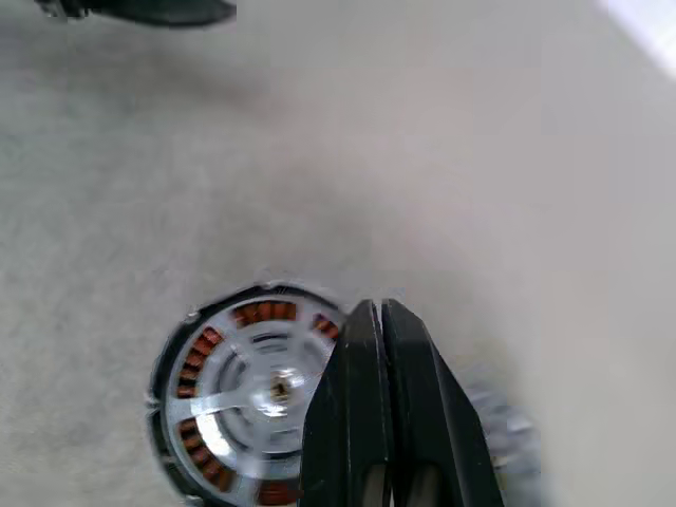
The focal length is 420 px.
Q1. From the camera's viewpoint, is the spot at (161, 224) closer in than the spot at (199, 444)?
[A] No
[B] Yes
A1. [A] No

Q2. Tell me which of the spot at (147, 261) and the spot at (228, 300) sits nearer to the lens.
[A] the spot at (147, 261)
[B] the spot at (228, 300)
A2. [B] the spot at (228, 300)

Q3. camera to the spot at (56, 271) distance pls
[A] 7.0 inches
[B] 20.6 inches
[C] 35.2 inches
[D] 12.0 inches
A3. [A] 7.0 inches

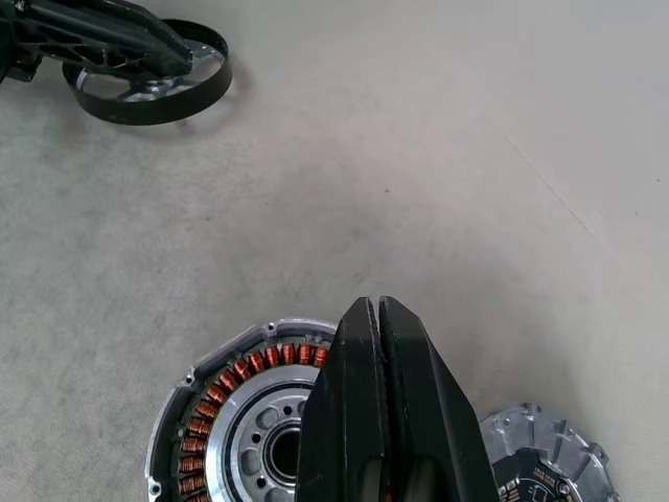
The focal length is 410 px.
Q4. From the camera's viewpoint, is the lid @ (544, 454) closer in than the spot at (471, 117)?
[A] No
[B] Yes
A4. [B] Yes

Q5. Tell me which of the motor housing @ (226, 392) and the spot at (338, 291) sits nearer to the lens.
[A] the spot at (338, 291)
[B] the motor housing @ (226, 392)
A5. [B] the motor housing @ (226, 392)

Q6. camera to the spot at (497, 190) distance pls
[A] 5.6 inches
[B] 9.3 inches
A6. [B] 9.3 inches

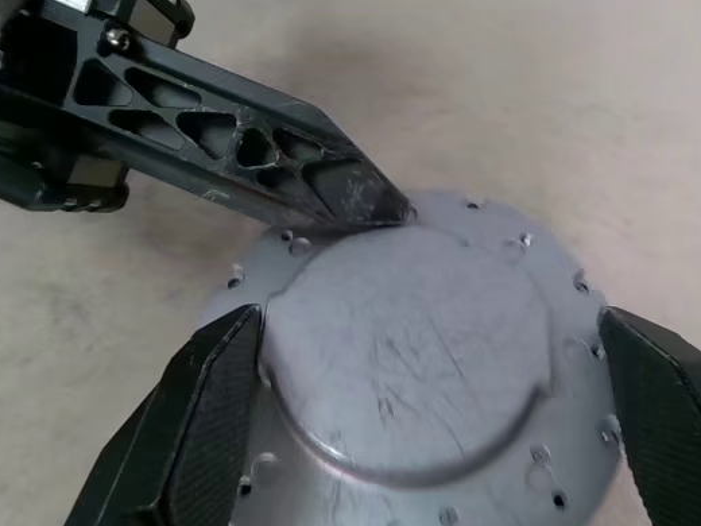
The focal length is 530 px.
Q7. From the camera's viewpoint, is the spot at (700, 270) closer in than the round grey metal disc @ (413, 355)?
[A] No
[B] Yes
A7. [A] No

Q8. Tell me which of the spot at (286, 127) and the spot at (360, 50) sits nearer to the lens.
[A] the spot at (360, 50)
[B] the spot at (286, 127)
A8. [B] the spot at (286, 127)

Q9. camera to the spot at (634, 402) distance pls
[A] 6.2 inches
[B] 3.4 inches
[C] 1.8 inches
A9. [B] 3.4 inches

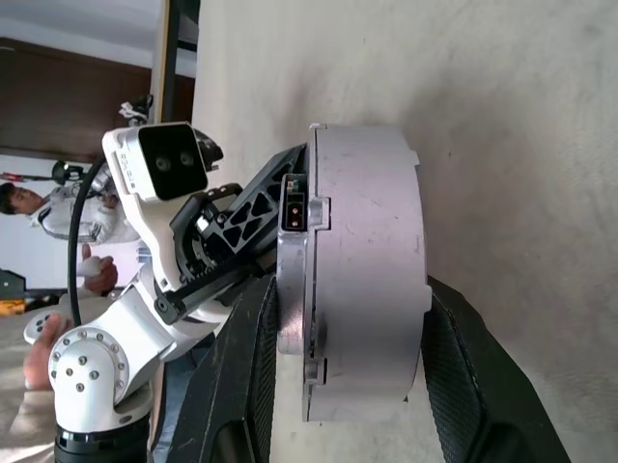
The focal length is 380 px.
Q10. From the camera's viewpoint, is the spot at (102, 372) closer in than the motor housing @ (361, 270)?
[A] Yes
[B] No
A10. [B] No

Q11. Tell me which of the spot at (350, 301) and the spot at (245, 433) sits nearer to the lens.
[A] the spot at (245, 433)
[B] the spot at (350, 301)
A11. [A] the spot at (245, 433)

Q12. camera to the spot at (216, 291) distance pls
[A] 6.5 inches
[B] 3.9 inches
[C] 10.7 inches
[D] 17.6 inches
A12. [A] 6.5 inches

